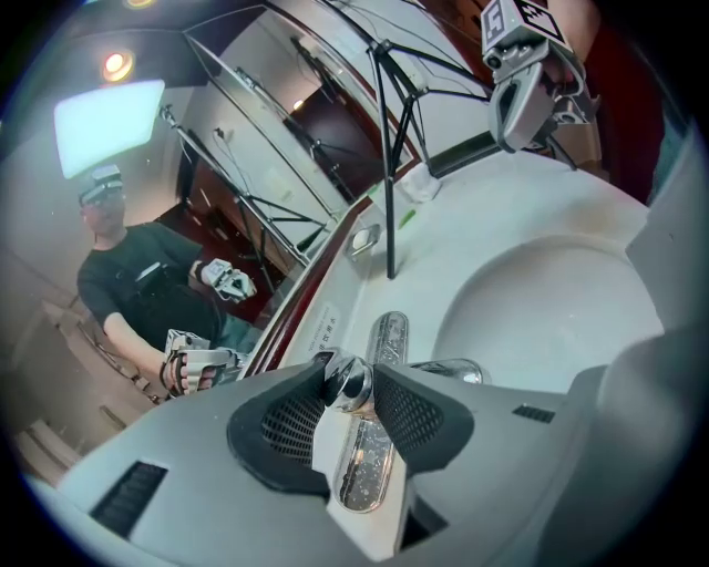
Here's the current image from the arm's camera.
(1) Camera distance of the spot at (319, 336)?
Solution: 254 mm
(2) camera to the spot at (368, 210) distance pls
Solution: 476 mm
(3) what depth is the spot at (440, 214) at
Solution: 400 mm
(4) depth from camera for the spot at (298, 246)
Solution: 992 mm
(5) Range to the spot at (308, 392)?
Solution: 88 mm
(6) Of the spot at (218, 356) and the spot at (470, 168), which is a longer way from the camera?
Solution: The spot at (470, 168)
